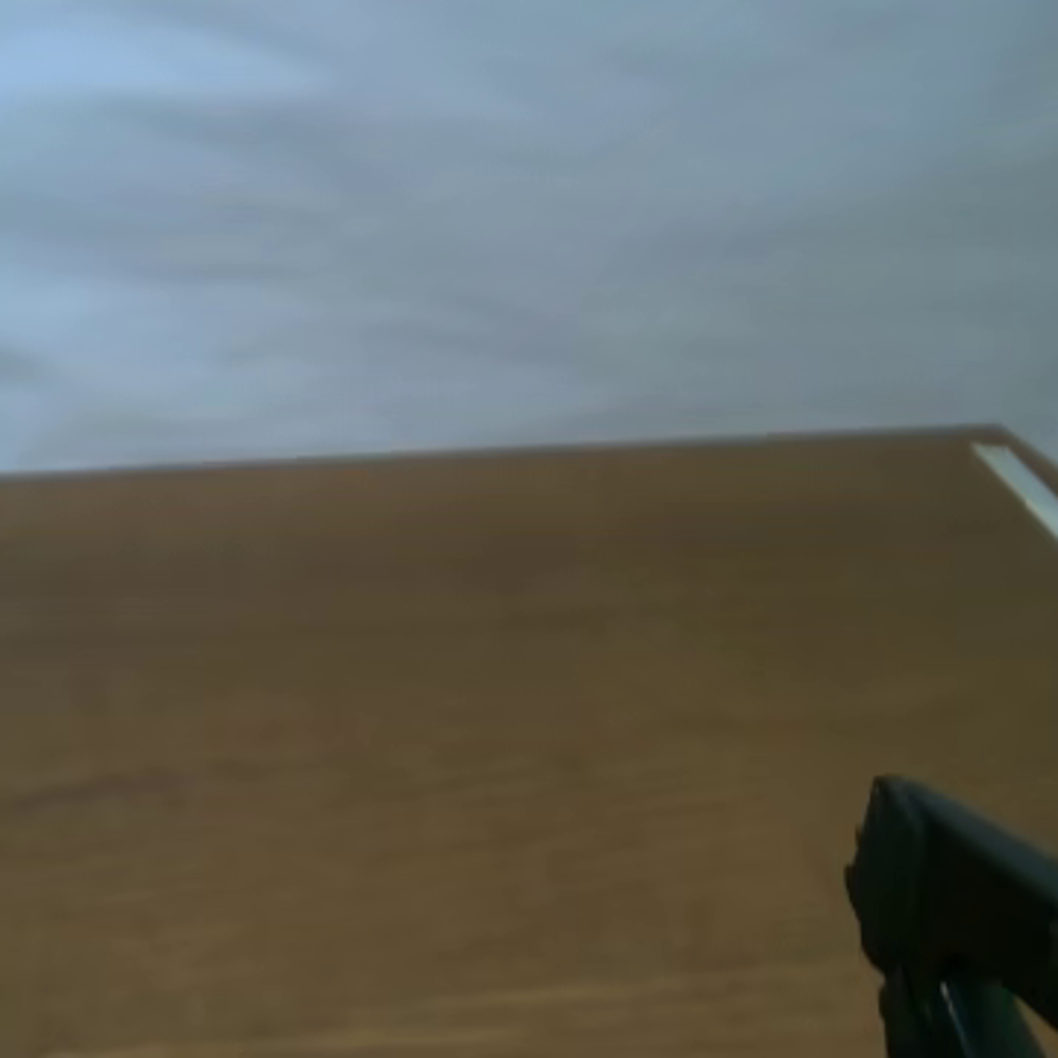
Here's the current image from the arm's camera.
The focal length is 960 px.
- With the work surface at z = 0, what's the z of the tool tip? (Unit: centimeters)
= 23.9
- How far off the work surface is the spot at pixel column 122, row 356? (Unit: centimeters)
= 7.9
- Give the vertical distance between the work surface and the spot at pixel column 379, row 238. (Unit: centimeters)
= 14.8
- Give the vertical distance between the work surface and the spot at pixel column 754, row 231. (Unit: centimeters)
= 15.1
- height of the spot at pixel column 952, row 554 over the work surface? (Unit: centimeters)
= 0.0
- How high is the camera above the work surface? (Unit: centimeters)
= 31.7
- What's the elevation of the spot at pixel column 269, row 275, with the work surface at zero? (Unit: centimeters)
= 12.7
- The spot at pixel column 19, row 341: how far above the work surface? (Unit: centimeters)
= 9.1
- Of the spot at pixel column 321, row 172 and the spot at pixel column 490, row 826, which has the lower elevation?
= spot at pixel column 490, row 826
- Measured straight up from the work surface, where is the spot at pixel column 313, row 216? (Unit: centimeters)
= 16.2
